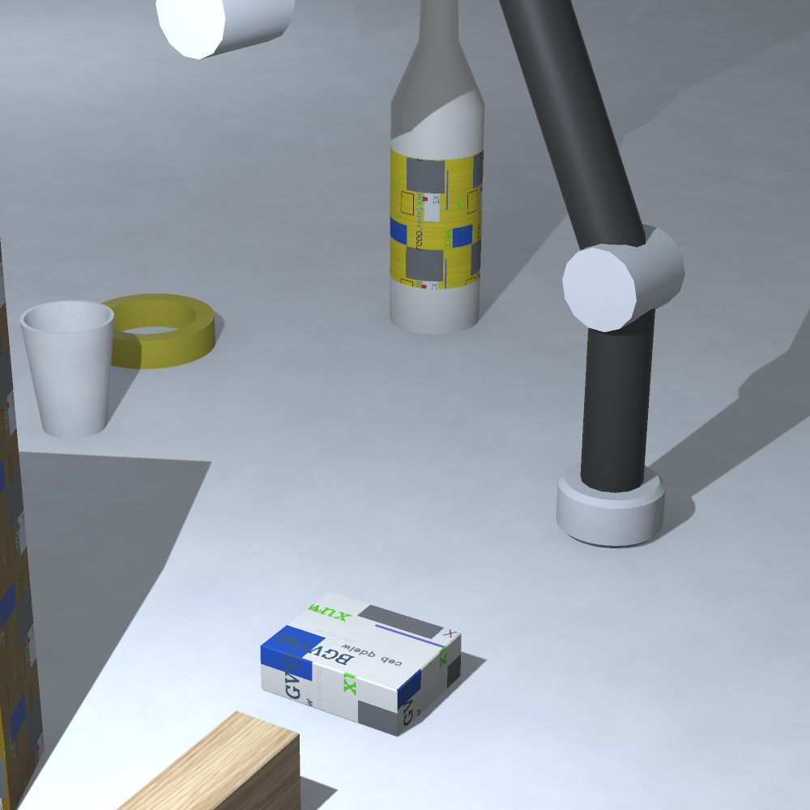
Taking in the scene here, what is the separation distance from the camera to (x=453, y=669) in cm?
104.3

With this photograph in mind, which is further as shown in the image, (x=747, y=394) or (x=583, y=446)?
(x=747, y=394)

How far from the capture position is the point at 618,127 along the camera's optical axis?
2111mm

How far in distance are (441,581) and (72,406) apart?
333 millimetres

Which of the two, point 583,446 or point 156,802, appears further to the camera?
point 583,446

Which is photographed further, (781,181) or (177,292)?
(781,181)

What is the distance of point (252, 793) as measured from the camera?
0.89 m

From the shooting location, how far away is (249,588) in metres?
1.14

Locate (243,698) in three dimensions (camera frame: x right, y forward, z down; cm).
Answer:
(-9.1, 103.2, 16.5)

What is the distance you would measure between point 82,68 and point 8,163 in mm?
415

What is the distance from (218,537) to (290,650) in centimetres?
19.7

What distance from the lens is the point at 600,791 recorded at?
95.6cm

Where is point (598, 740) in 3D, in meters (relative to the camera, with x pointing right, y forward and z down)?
(0.105, 0.998, 0.182)

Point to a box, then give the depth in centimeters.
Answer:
(361,662), 101.2 centimeters

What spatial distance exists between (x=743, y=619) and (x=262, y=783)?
35.5 centimetres

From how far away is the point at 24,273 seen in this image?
1.66 metres

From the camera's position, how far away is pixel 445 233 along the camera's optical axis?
1.50m

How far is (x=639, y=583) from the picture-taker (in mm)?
1154
